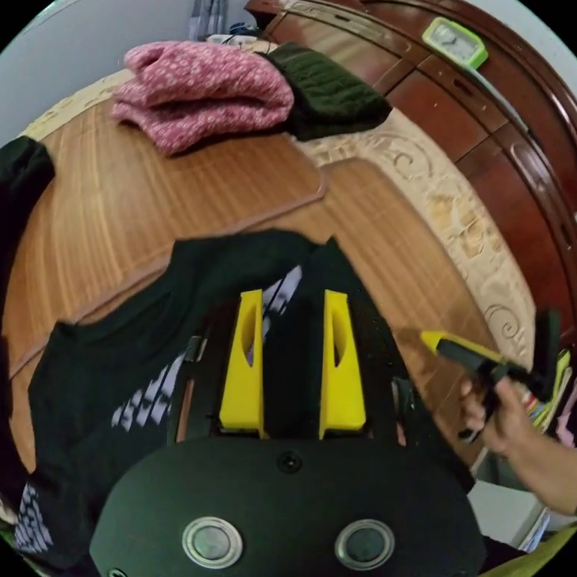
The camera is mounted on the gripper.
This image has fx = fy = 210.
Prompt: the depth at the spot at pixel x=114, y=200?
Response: That's 263 millimetres.

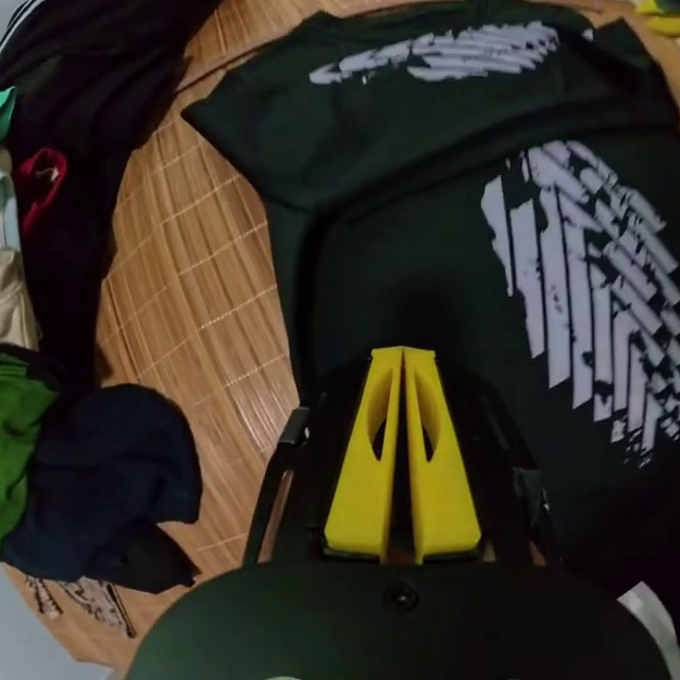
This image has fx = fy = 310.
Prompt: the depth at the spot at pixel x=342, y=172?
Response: That's 225 millimetres.

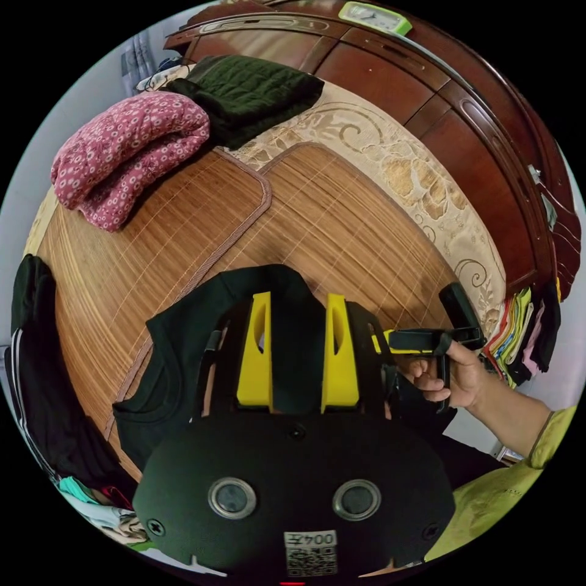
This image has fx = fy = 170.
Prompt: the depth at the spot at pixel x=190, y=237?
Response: That's 243 millimetres.

